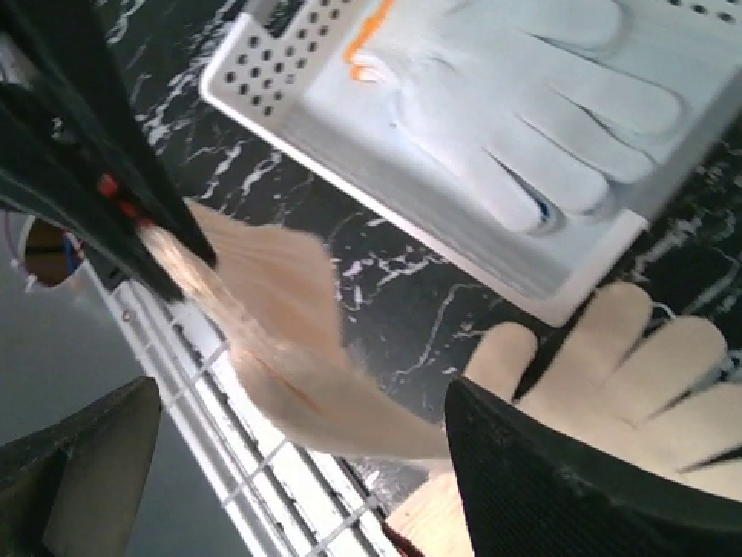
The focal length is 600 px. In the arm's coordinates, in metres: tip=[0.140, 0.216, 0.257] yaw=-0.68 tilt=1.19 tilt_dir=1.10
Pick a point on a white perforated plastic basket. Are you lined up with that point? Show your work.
White perforated plastic basket: at (712, 0)
Going straight down, the gripper lands at: (315, 390)
Offset right in the picture ≈ 0.142 m
Offset up in the picture ≈ 0.230 m
Picture right, in the arm's axes = (cos(yaw), sin(yaw)) = (cos(-0.68), sin(-0.68)) = (0.778, -0.629)
Picture up, in the arm's axes = (-sin(yaw), cos(yaw)) = (0.629, 0.778)
Move = offset right × picture right + offset up × picture up = 0.142 × (0.778, -0.629) + 0.230 × (0.629, 0.778) = (0.255, 0.090) m
Target = tip + move = (0.140, 0.216) + (0.255, 0.090) = (0.395, 0.306) m
Length of the move = √(0.255² + 0.090²) = 0.270 m
Lined up (within 0.02 m)? 0.270 ≥ 0.02, so no
